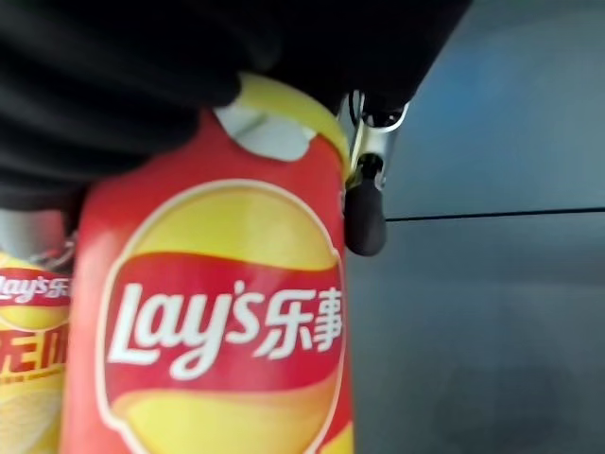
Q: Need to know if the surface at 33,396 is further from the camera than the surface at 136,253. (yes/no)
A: Yes
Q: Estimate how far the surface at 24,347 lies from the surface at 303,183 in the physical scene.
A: 10.6 centimeters
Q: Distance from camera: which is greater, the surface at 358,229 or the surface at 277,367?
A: The surface at 358,229
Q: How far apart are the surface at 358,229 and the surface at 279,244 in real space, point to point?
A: 5.2 centimeters
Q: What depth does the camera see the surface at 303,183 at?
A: 6.2 centimeters
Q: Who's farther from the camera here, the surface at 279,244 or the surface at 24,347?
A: The surface at 24,347
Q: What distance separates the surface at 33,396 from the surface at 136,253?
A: 8.1 centimeters
